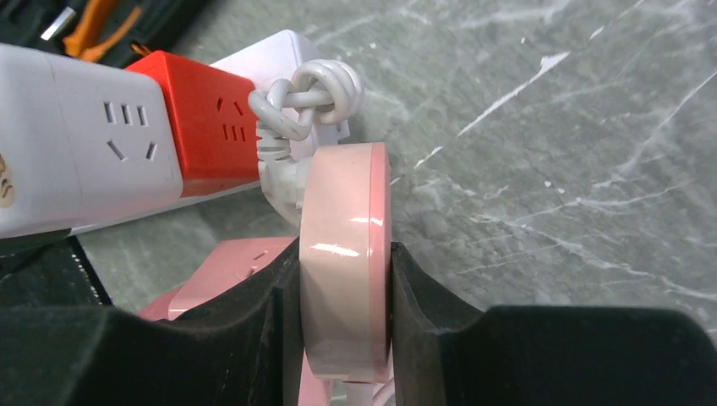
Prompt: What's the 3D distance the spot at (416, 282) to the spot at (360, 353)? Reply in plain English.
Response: Roughly 4.2 cm.

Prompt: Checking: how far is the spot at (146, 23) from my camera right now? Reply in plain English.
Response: 30.4 cm.

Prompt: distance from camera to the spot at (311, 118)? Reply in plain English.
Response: It's 15.5 cm away.

